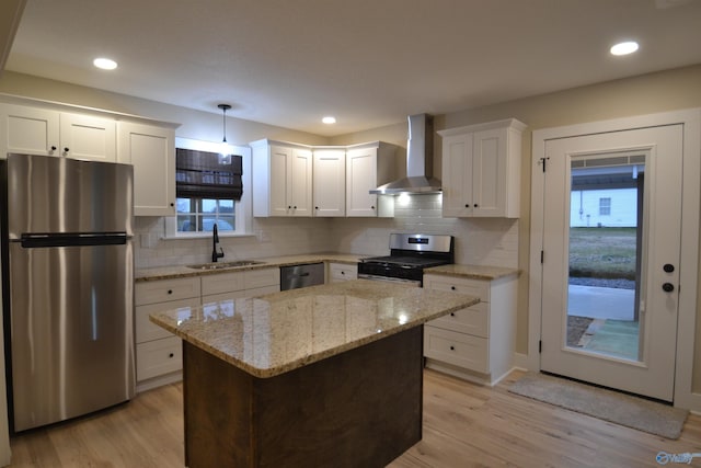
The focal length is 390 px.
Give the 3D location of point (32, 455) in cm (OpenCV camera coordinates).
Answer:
(-189, 131, 232)

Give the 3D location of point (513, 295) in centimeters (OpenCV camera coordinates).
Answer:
(150, 56, 361)

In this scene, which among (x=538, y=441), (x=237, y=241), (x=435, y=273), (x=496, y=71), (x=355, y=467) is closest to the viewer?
(x=355, y=467)

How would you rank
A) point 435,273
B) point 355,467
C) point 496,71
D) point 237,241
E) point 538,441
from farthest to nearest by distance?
point 237,241
point 435,273
point 496,71
point 538,441
point 355,467

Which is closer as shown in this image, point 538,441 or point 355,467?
point 355,467

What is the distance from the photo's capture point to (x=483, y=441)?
97.8 inches

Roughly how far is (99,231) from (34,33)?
1257 mm

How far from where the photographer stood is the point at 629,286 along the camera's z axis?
10.3 ft

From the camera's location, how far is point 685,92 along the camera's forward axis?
2.83m

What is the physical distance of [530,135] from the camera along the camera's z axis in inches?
139

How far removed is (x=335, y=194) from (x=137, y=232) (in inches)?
83.7

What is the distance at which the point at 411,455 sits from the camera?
232 centimetres

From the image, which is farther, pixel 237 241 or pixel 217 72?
pixel 237 241

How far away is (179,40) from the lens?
2430 mm

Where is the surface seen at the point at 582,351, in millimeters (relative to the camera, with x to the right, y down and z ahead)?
(1957, 990, 3312)

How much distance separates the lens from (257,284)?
3.80m

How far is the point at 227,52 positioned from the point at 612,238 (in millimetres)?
3256

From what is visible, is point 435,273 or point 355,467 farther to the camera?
point 435,273

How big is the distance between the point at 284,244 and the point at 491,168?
2560 mm

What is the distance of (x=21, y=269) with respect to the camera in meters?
2.46

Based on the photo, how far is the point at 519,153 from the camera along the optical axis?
358 centimetres

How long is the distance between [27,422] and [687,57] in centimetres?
497

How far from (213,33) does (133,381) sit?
8.31 ft
